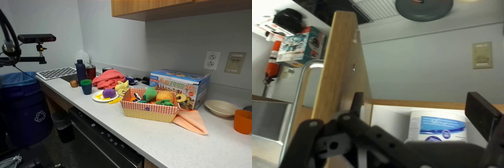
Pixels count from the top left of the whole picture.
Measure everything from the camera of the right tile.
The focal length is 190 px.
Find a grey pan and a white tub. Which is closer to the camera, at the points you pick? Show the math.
Grey pan: at (424, 10), depth ≈ 89.7 cm
White tub: at (437, 126), depth ≈ 44.3 cm
Comparison: 44.3 < 89.7
Closer: white tub
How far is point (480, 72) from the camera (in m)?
0.782
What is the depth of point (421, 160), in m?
0.074
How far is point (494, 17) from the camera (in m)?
0.818
